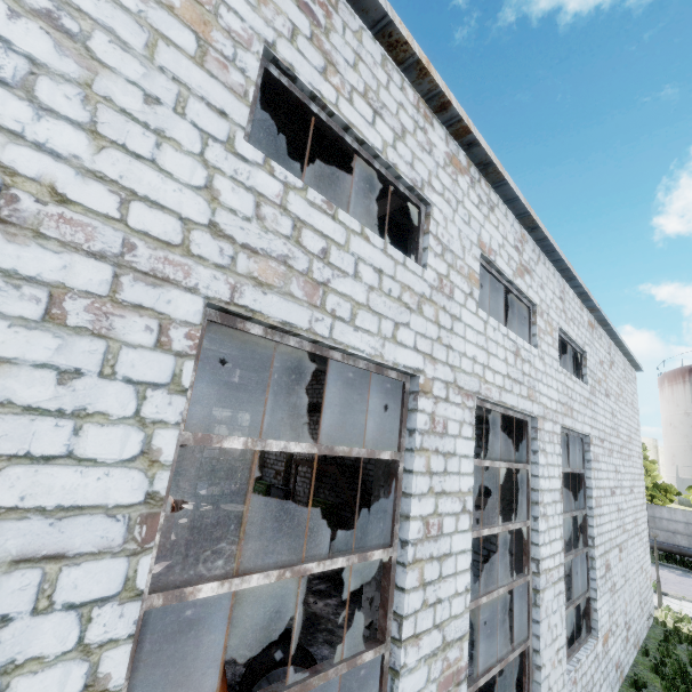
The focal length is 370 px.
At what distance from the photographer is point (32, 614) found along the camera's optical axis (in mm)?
1910

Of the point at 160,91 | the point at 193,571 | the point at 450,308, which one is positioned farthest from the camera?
the point at 193,571

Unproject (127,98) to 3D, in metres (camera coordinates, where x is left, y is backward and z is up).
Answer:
(1.49, -2.47, 1.69)

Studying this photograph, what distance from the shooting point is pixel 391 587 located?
13.8ft

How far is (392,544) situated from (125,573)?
2.96m

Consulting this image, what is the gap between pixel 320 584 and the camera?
14.3 meters

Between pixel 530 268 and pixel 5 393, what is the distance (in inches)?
352

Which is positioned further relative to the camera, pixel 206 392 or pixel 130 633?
pixel 206 392

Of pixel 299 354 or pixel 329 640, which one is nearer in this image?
pixel 299 354

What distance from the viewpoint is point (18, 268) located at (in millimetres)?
1986

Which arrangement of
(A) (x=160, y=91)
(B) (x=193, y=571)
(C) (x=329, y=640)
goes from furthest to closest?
(B) (x=193, y=571) > (C) (x=329, y=640) > (A) (x=160, y=91)

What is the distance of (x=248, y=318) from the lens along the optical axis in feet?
10.0

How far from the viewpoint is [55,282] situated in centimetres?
210

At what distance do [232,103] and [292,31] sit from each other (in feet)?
4.31

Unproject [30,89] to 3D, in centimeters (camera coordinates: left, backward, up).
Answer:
(183, -209, 149)

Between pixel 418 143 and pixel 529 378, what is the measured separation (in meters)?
5.10

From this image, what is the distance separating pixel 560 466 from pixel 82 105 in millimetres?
10101

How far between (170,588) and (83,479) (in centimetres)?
108

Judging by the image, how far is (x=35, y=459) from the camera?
1.97 metres

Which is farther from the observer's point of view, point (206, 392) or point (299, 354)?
point (206, 392)

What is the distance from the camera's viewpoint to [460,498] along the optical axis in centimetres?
520

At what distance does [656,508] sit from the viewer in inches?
1168

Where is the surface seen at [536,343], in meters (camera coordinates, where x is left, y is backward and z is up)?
(-4.22, -8.19, 0.06)
